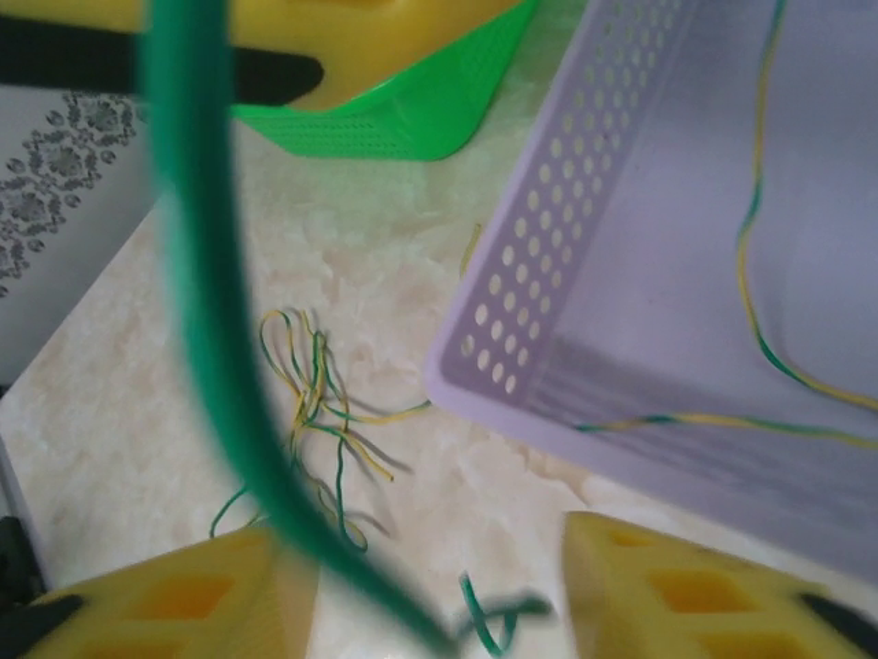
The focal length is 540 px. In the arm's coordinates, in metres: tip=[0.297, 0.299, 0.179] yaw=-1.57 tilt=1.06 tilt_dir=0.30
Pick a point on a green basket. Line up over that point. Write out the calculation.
Green basket: at (421, 113)
Where the gripper would land: (627, 600)
Error right in the picture ≈ -0.062 m
Error up in the picture ≈ 0.265 m
Picture right, in the arm's axes = (cos(yaw), sin(yaw)) = (cos(-1.57), sin(-1.57)) = (0.001, -1.000)
Picture up, in the arm's axes = (-sin(yaw), cos(yaw)) = (1.000, 0.001)
Move = error right * picture right + error up * picture up = -0.062 * (0.001, -1.000) + 0.265 * (1.000, 0.001) = (0.265, 0.062) m
Target = tip + move = (0.297, 0.299) + (0.265, 0.062) = (0.562, 0.361) m
Distance to move = sqrt(0.265^2 + 0.062^2) = 0.272 m
Lined up already (within 0.02 m)? 0.272 >= 0.02, so no
